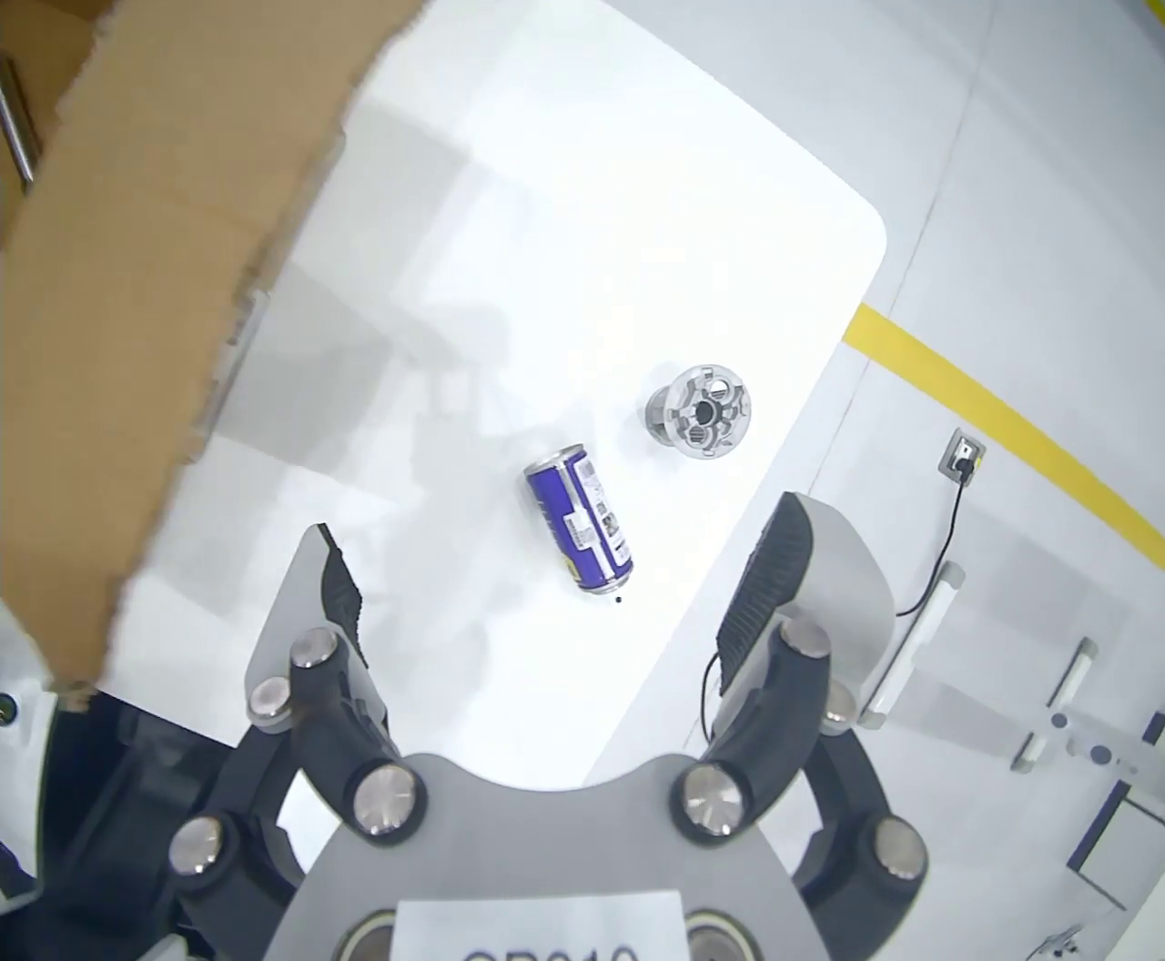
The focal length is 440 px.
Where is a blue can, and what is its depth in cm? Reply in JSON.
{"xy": [564, 481], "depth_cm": 27.9}
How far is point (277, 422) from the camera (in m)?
0.28
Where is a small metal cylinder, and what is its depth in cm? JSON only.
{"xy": [702, 415], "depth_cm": 26.2}
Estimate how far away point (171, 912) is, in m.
0.51
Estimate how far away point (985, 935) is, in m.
1.36
